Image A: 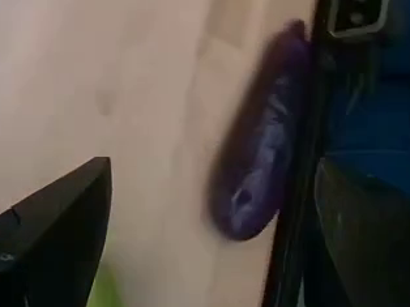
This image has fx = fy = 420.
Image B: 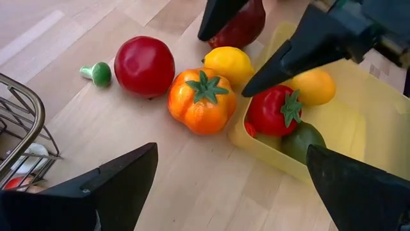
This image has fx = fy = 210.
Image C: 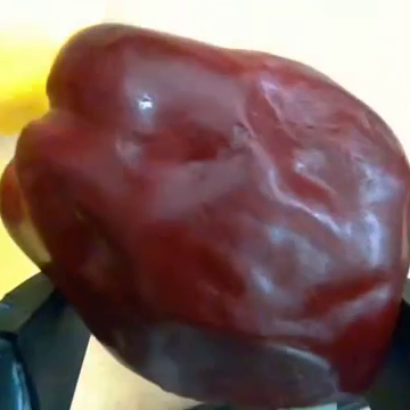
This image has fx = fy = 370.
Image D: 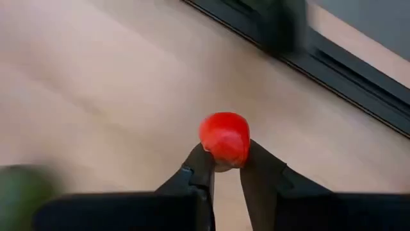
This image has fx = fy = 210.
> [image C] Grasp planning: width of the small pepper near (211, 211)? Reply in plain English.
8.3 cm
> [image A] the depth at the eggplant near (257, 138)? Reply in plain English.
It's about 28.2 cm away.
